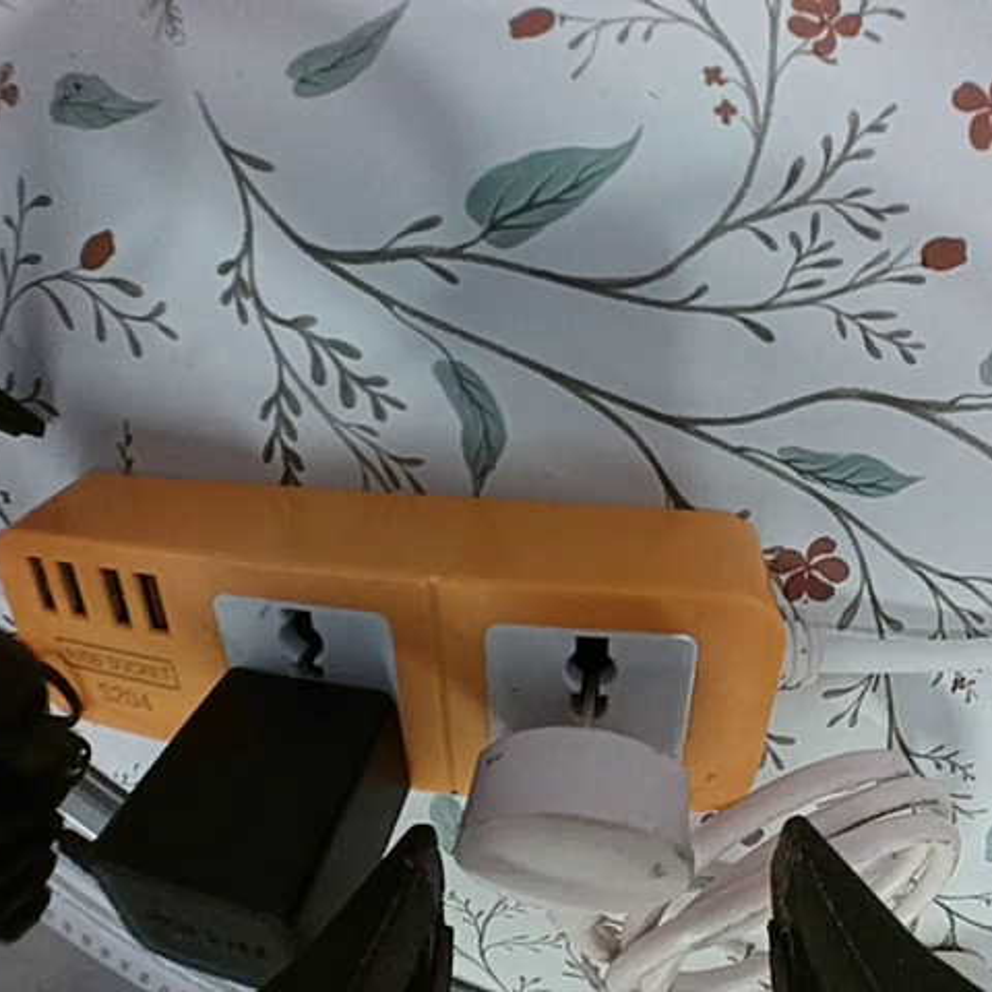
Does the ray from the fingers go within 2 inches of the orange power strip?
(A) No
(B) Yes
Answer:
A
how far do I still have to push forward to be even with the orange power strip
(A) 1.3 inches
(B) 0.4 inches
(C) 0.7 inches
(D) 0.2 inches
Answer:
A
